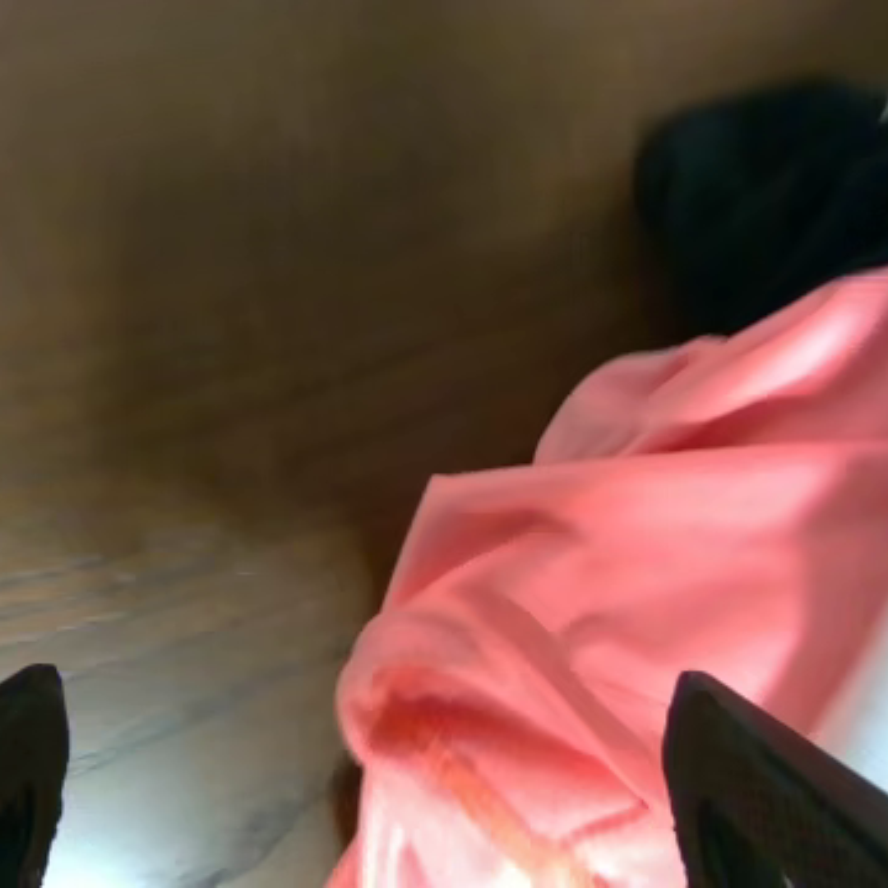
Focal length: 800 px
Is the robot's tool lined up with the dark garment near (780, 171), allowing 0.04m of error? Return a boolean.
False
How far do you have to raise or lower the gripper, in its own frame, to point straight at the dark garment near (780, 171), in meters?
0.054m up
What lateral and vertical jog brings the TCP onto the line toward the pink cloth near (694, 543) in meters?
0.049m right / 0.008m up
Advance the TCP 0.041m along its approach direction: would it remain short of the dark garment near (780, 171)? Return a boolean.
True
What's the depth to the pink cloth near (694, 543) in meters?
About 0.119m
